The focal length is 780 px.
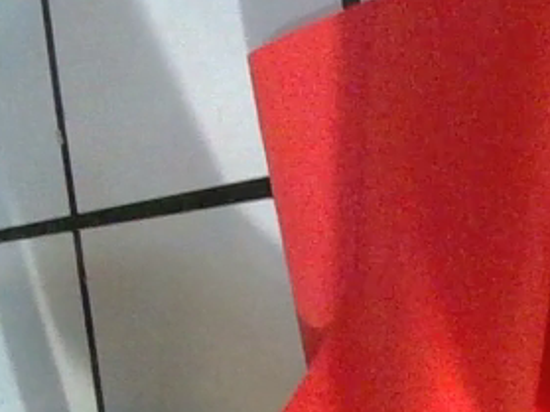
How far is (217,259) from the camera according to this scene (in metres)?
0.152

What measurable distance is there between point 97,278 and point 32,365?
49 millimetres

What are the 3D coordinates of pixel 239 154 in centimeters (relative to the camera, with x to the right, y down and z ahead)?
(-0.6, -0.9, 14.4)

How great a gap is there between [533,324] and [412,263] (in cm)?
1.7

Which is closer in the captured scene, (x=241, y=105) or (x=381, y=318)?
(x=381, y=318)

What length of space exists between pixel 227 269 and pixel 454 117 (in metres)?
0.069

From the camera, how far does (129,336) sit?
0.181m

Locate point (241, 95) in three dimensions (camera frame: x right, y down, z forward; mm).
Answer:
(-5, -20, 142)

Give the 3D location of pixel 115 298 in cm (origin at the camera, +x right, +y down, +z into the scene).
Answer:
(-3.6, 2.1, 18.4)

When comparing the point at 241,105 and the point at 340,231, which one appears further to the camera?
the point at 241,105

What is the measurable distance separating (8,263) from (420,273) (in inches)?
6.37

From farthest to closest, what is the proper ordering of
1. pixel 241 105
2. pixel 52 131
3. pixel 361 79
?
1. pixel 52 131
2. pixel 241 105
3. pixel 361 79

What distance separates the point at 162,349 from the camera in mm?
171

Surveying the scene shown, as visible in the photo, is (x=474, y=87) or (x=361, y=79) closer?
(x=474, y=87)

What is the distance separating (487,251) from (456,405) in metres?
0.020

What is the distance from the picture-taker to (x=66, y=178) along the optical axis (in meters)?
0.198

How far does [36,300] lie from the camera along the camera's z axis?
8.55 inches

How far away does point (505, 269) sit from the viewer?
89 mm

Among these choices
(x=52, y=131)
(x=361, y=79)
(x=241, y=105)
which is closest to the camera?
(x=361, y=79)

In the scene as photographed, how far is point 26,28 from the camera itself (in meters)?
0.207

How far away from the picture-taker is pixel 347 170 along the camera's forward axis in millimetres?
120

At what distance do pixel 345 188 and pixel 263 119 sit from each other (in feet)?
0.078

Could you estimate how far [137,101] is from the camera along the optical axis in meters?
0.170
